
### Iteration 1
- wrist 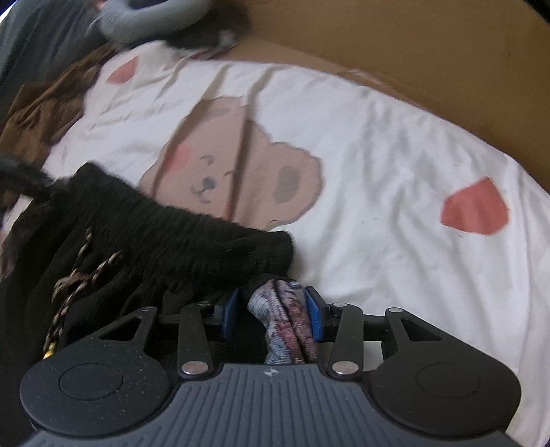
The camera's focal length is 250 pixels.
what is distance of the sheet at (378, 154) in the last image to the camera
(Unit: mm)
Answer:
206 mm
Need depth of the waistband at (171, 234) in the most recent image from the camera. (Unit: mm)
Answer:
154 mm

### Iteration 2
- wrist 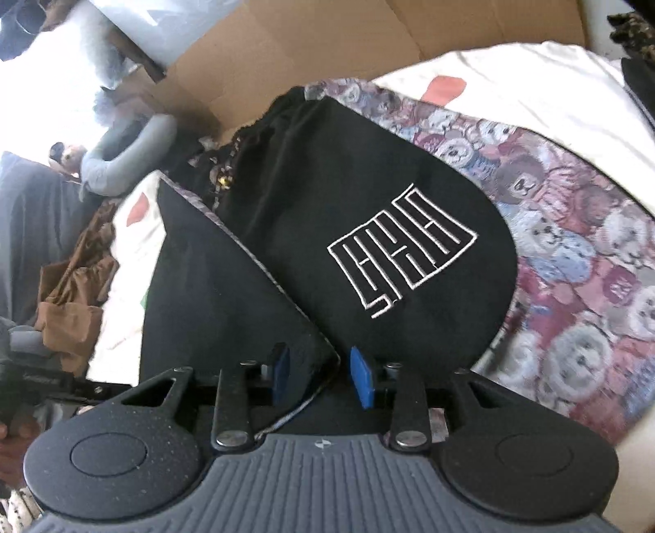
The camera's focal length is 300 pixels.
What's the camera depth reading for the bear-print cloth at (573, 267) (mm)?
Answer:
124 mm
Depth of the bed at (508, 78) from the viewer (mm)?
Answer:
213 mm

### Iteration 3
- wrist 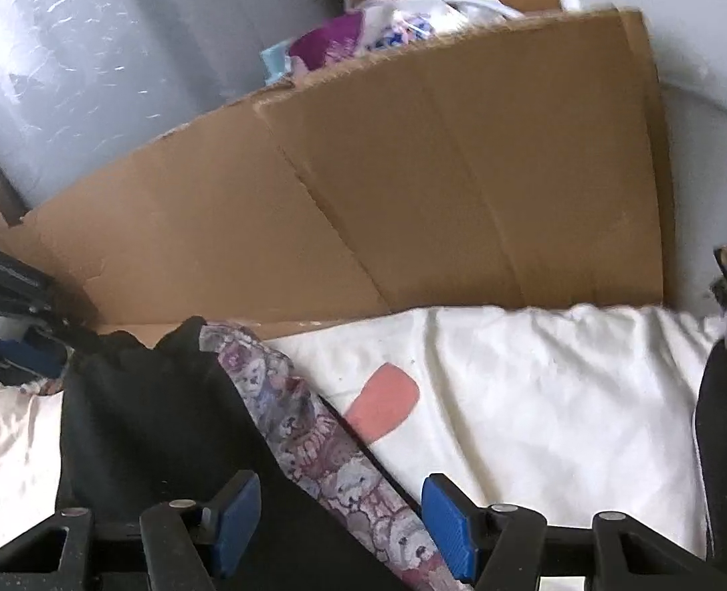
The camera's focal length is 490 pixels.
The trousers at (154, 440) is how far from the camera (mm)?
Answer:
344 mm
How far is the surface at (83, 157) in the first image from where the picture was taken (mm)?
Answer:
307 mm

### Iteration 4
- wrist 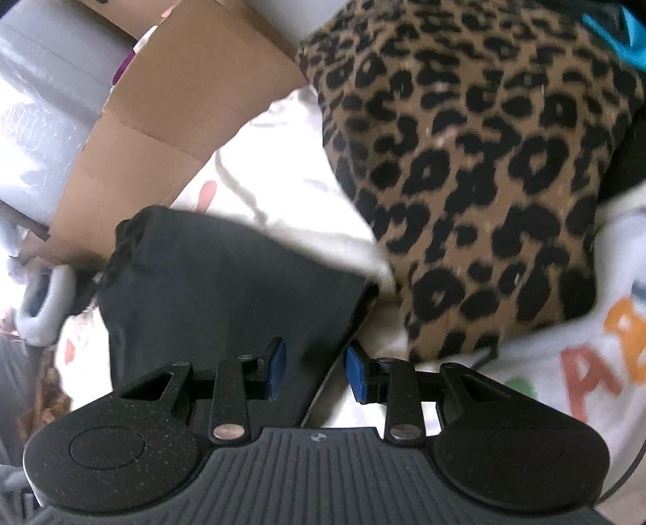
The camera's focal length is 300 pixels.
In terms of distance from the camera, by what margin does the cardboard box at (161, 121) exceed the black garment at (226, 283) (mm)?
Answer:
115 mm
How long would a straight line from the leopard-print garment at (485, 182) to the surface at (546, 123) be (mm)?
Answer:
47 mm
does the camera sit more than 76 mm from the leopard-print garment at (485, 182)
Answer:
yes
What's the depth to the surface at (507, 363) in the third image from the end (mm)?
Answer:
127 mm

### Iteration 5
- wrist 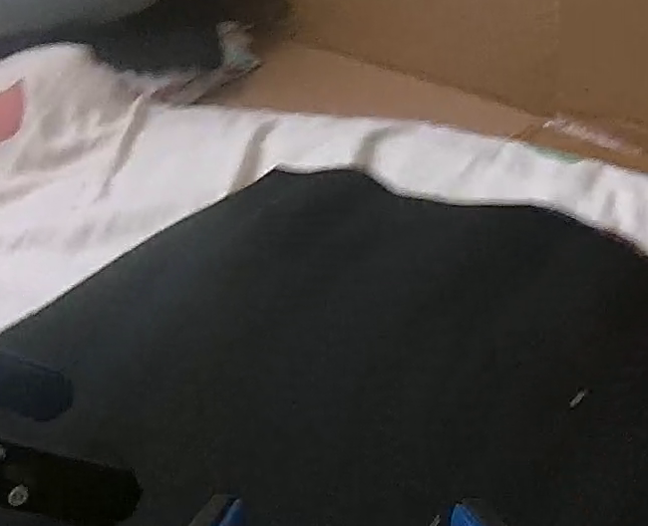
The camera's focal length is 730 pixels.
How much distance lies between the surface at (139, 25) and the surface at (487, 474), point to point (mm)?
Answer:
537 mm
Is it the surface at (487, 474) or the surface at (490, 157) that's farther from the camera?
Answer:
the surface at (490, 157)
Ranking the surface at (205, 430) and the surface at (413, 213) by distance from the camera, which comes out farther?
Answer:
the surface at (413, 213)

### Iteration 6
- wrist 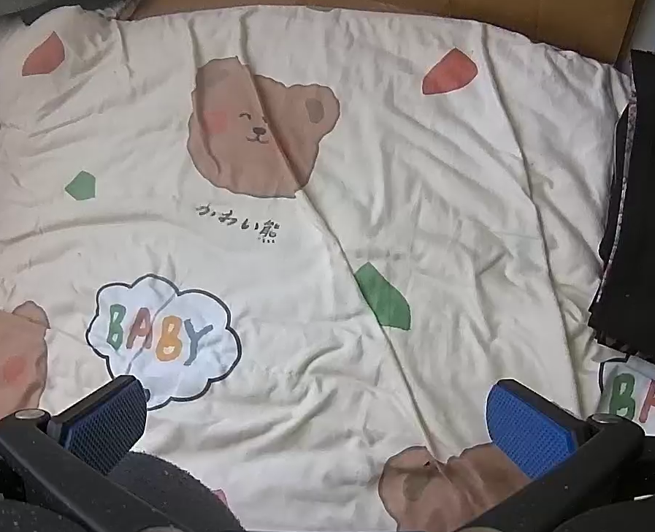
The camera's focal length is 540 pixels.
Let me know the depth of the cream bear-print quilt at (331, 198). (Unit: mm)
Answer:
580 mm
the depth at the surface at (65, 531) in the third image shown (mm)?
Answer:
69 mm
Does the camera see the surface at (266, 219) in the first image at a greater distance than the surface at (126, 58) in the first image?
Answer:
no
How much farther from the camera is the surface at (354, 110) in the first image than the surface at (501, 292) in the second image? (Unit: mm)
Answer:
95 mm
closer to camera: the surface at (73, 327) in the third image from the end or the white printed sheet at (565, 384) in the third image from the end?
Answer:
the white printed sheet at (565, 384) in the third image from the end
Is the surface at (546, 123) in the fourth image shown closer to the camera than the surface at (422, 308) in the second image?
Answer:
yes
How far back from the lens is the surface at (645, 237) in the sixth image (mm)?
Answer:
431 mm
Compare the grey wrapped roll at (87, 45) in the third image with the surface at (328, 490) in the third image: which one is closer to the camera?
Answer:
the surface at (328, 490) in the third image
